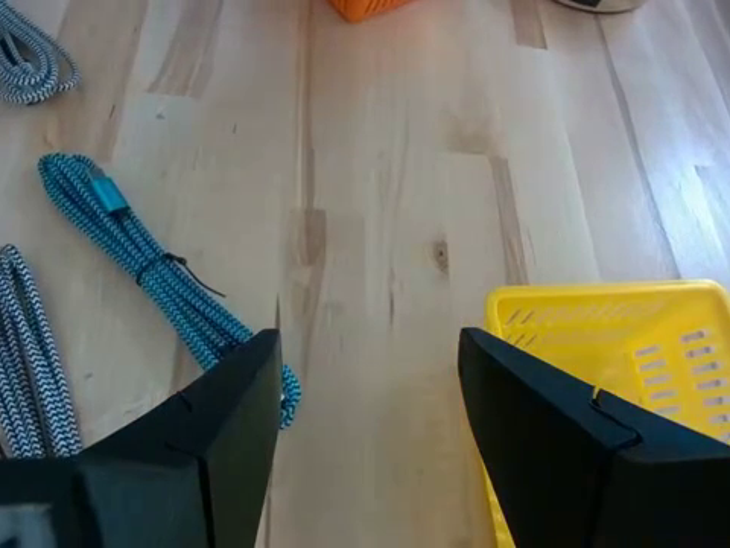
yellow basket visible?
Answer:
Yes
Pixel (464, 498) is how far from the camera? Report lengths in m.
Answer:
About 0.218 m
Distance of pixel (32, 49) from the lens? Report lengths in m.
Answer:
About 0.245 m
